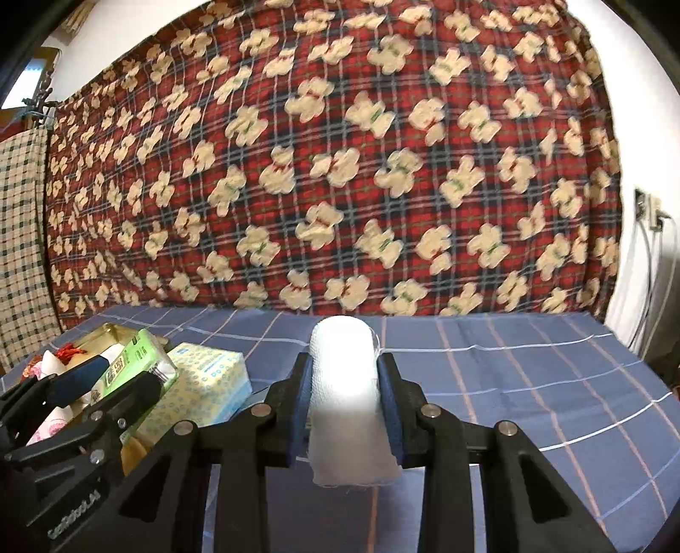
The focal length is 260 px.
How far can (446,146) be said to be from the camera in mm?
338

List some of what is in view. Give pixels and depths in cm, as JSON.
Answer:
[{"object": "bench", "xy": [532, 366], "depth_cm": 26.2}, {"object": "gauze roll", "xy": [344, 383], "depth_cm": 10.3}]

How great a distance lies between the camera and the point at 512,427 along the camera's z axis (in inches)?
2.48

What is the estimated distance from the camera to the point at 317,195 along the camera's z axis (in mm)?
380

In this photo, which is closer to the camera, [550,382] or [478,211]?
[550,382]

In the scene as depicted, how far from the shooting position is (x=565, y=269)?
36.2 centimetres

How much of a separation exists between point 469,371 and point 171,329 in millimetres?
479

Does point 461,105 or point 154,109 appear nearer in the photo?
point 461,105

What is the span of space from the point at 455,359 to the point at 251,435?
0.295 metres

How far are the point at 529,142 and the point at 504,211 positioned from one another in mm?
139

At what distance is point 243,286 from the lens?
17.79 inches

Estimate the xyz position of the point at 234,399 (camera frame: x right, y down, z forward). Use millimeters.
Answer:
(-104, 102, 221)

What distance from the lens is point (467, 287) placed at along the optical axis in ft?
1.347

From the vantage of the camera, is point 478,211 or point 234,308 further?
point 234,308

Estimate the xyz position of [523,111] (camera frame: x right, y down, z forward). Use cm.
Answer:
(30.6, -30.8, 28.1)

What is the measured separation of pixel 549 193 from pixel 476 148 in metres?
0.160

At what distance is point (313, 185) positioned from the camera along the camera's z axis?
374 mm

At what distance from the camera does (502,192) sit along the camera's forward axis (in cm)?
34.5
